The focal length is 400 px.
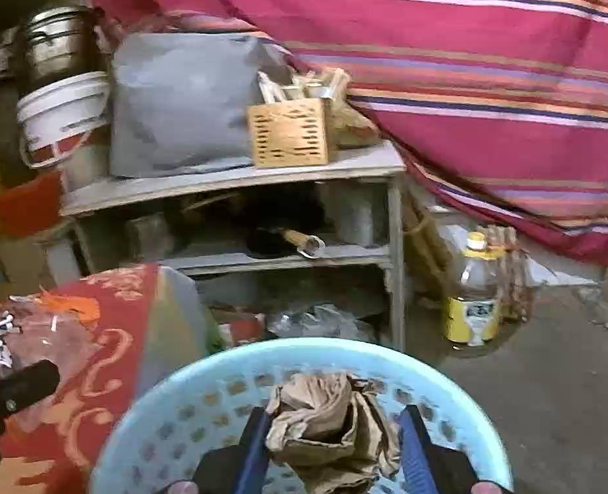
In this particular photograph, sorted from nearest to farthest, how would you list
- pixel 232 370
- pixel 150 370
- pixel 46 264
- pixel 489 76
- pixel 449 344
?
pixel 232 370
pixel 150 370
pixel 46 264
pixel 489 76
pixel 449 344

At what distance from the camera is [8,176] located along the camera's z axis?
1.02 meters

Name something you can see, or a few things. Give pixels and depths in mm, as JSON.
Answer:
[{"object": "plastic bottle", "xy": [474, 300], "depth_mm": 967}, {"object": "crumpled brown paper wad", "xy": [331, 438], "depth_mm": 119}, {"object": "striped red cloth", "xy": [461, 46], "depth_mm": 932}]

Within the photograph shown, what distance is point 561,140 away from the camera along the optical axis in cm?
97.9

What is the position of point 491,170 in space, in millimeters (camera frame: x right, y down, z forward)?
(524, -234, 1048)

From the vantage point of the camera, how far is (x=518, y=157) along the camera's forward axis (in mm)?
1020

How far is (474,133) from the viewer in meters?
1.01

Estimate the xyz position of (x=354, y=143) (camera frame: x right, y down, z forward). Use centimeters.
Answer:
(11.6, -24.7, 92.7)

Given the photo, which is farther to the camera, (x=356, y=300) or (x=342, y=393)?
(x=356, y=300)

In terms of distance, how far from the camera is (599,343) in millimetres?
968

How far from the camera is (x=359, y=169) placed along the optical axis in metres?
0.73

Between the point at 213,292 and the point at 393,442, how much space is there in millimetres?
1022

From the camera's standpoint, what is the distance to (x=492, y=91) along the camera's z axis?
0.96 metres

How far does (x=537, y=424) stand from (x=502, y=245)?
0.47 metres

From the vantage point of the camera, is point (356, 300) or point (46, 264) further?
point (356, 300)

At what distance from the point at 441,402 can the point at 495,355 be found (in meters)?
0.90

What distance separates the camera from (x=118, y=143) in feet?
3.32

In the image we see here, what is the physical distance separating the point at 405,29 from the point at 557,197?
0.67 metres
